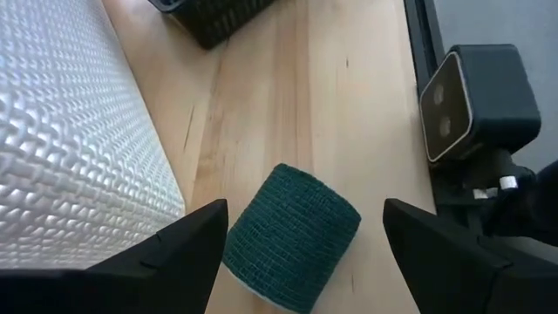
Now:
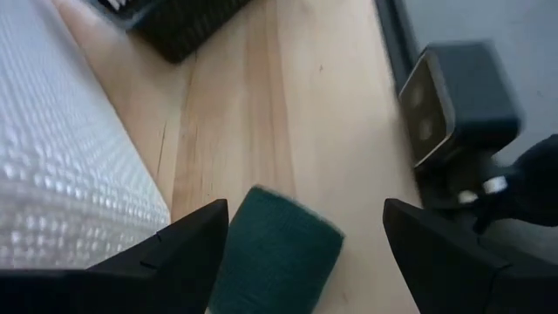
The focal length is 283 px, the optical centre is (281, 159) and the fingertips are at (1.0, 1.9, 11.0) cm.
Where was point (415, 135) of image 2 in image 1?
[434, 132]
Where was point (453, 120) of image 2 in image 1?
[471, 118]
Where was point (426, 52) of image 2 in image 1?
[451, 54]
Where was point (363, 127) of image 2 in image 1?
[382, 123]
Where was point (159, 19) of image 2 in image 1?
[198, 6]
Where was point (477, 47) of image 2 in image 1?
[505, 48]
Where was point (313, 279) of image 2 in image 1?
[325, 260]
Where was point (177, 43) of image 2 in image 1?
[211, 30]
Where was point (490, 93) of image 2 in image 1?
[511, 95]
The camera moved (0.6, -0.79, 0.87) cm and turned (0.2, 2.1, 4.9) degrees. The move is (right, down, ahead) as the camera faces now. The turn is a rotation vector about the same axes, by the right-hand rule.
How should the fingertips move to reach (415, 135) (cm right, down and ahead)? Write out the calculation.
In image 1: (434, 132)
Lens distortion: small
Without the rotation = (434, 132) rotated by (-0.2, -2.1, -4.9) degrees = (418, 121)
Disparity in y = 121 - 135 = -14 px
Pixels from centre = 121 - 159 = -38 px
Depth = (focal length · move down - pixels from centre · move ahead) / disparity = (283 · (-0.79) - (-38) · 0.87) / (-14) = (-223.57 - (-33.06)) / (-14) = -190.51 / (-14) = 13.6 cm
Right of the camera = (x - centre x) · depth / focal length = (415 - 281) · 13.6 / 283 = 6.4 cm
Down from the camera = (y - centre y) · depth / focal length = (135 - 159) · 13.6 / 283 = -1.2 cm
From the fingertips = (right, down, depth) - fingertips = (6.4, -1.2, 13.6) - (1.0, 1.9, 11.0) = (5.4, -3.1, 2.6) cm
Between the fingers? no
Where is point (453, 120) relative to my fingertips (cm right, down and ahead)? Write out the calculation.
In image 1: (471, 118)
Lens distortion: small
Without the rotation = (471, 118) rotated by (-0.2, -2.1, -4.9) degrees = (452, 105)
Disparity in y = 105 - 120 = -15 px
Pixels from centre = 105 - 159 = -54 px
Depth = (focal length · move down - pixels from centre · move ahead) / disparity = (283 · (-0.79) - (-54) · 0.87) / (-15) = (-223.57 - (-46.98)) / (-15) = -176.59 / (-15) = 11.8 cm
Right of the camera = (x - centre x) · depth / focal length = (453 - 281) · 11.8 / 283 = 7.2 cm
Down from the camera = (y - centre y) · depth / focal length = (120 - 159) · 11.8 / 283 = -1.6 cm
From the fingertips = (right, down, depth) - fingertips = (7.2, -1.6, 11.8) - (1.0, 1.9, 11.0) = (6.2, -3.5, 0.8) cm
Between the fingers? no
